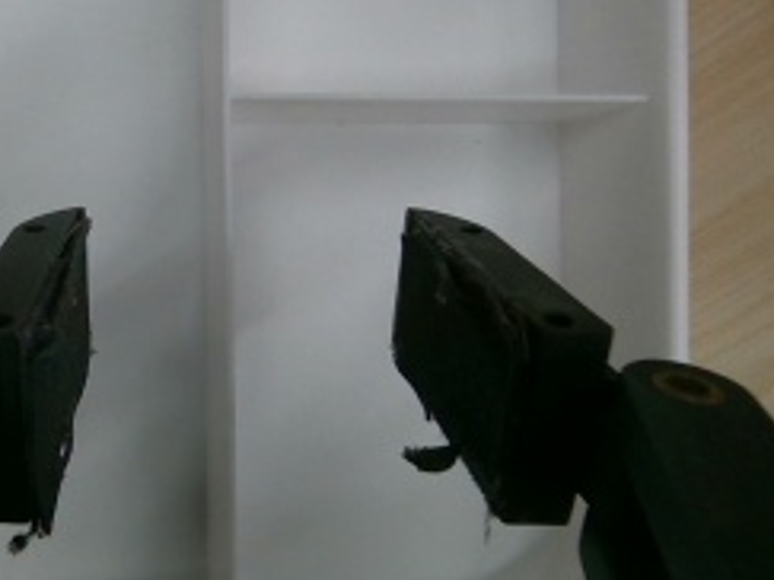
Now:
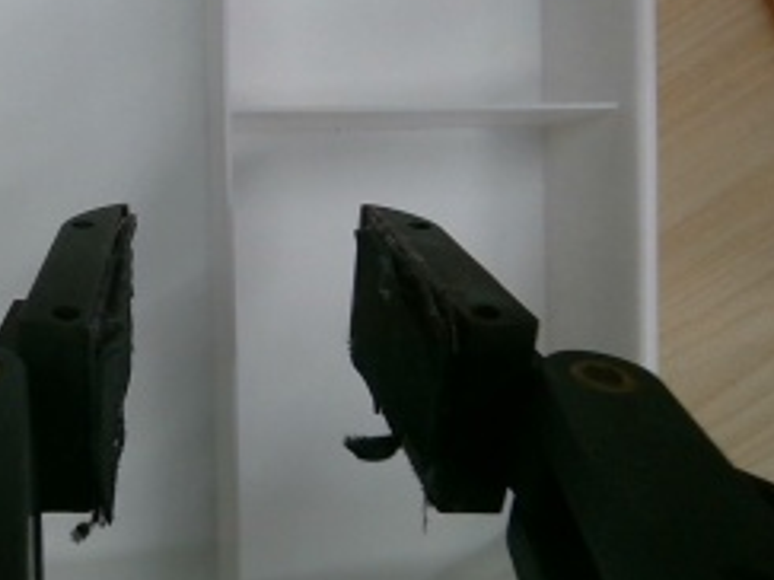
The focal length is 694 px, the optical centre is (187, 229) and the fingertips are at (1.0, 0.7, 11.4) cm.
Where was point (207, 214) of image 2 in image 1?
[202, 209]
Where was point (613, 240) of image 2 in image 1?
[640, 240]
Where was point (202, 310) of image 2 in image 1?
[196, 312]
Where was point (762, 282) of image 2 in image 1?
out of view
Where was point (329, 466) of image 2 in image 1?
[347, 476]
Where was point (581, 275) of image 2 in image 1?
[603, 277]
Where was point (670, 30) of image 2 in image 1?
[691, 23]
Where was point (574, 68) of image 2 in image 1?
[596, 60]
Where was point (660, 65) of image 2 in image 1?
[690, 56]
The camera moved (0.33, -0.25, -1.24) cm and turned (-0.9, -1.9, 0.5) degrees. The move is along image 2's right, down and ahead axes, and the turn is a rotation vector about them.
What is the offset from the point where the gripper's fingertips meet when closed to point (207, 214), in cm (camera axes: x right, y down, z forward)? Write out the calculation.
In image 1: (202, 209)
Lens distortion: small
Without the rotation = (202, 209) rotated by (0.9, 1.9, -0.5) degrees = (225, 198)
Shift in x = 225 - 207 = 18 px
Pixels from centre = 225 - 187 = 38 px
Depth = (focal length × move right - pixels from centre × move ahead) / shift = (694 × 0.33 - 38 × (-1.24)) / 18 = (229.02 - (-47.12)) / 18 = 276.14 / 18 = 15.3 cm
Right of the camera = (x - centre x) × depth / focal length = (207 - 187) × 15.3 / 694 = 0.4 cm
Down from the camera = (y - centre y) × depth / focal length = (214 - 229) × 15.3 / 694 = -0.3 cm
Offset = (right, down, depth) - fingertips = (0.4, -0.3, 15.3) - (1.0, 0.7, 11.4) = (-0.6, -1.0, 3.9) cm
Between the fingers? no
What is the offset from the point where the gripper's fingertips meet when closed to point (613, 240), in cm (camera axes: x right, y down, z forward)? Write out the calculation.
In image 1: (640, 240)
Lens distortion: small
Without the rotation = (640, 240) rotated by (0.9, 1.9, -0.5) degrees = (674, 225)
Shift in x = 674 - 613 = 61 px
Pixels from centre = 674 - 187 = 487 px
Depth = (focal length × move right - pixels from centre × move ahead) / shift = (694 × 0.33 - 487 × (-1.24)) / 61 = (229.02 - (-603.88)) / 61 = 832.9 / 61 = 13.7 cm
Right of the camera = (x - centre x) × depth / focal length = (613 - 187) × 13.7 / 694 = 8.4 cm
Down from the camera = (y - centre y) × depth / focal length = (240 - 229) × 13.7 / 694 = 0.2 cm
Offset = (right, down, depth) - fingertips = (8.4, 0.2, 13.7) - (1.0, 0.7, 11.4) = (7.4, -0.5, 2.3) cm
Between the fingers? no
